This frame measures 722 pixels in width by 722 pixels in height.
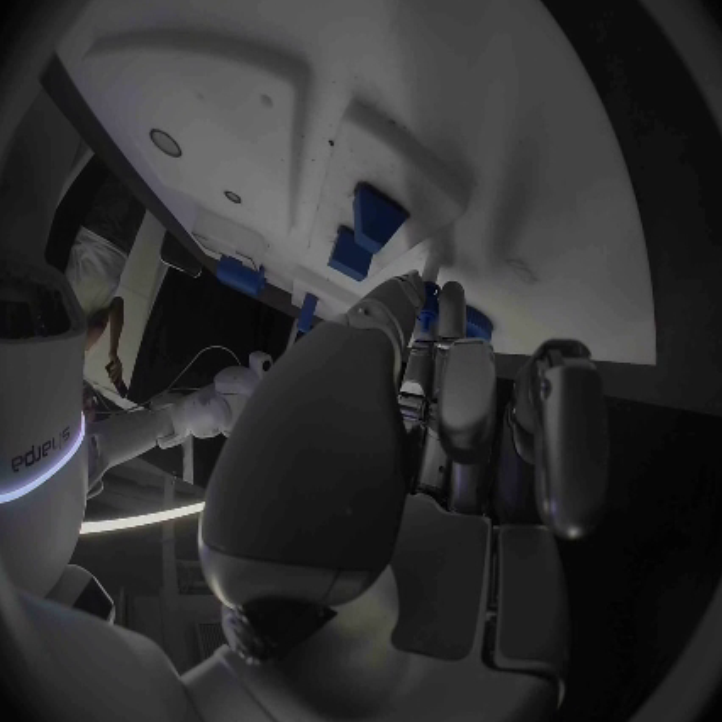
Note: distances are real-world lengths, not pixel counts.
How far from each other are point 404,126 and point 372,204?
0.027 meters

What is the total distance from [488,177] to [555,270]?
0.179ft

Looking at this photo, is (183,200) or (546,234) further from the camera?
(183,200)

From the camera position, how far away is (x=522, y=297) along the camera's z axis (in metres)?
0.116

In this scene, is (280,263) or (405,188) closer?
(405,188)

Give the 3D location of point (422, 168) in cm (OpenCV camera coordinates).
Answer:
(2.1, -5.3, 6.7)

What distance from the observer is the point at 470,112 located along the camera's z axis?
1.86 inches

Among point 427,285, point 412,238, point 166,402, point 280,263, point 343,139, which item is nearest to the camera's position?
point 343,139

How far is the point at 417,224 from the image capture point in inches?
3.59

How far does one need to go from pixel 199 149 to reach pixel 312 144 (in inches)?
2.57

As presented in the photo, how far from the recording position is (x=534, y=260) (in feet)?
0.282

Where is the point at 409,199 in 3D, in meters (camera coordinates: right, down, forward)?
(0.018, -0.050, 0.080)

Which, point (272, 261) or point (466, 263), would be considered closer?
point (466, 263)

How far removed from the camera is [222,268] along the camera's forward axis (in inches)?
10.27

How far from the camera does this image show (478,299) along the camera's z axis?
0.143 m

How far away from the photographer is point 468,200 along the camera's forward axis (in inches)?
3.06

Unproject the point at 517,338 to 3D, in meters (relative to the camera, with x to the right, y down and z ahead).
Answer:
(0.133, -0.015, 0.167)

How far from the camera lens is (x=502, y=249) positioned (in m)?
0.092

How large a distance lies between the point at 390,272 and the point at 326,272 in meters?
0.081

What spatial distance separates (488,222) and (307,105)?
0.082 meters

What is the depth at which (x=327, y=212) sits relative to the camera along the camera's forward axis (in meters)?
0.109

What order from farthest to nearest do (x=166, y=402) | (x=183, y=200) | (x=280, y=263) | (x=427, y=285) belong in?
(x=166, y=402), (x=280, y=263), (x=183, y=200), (x=427, y=285)
